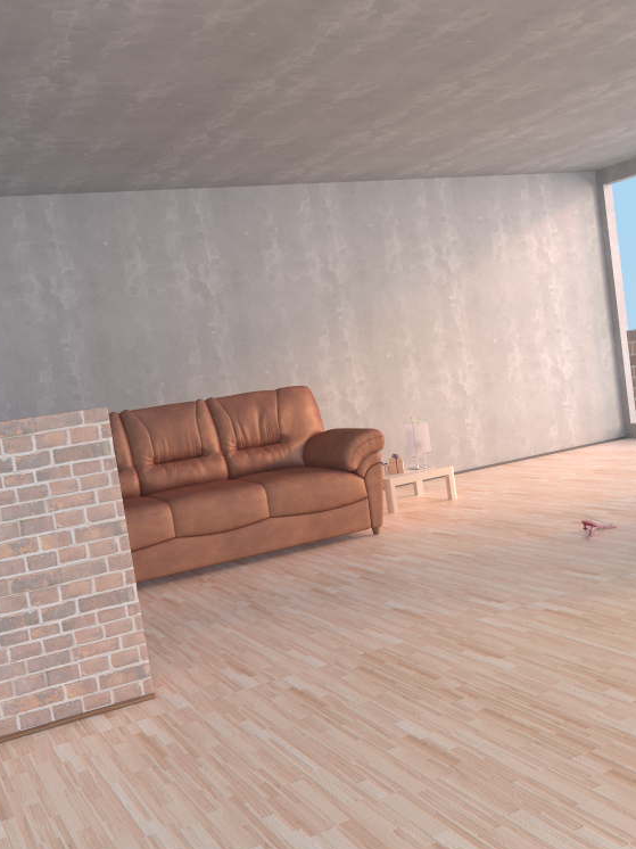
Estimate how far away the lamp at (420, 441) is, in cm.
732.0
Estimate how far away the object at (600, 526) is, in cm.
550.9
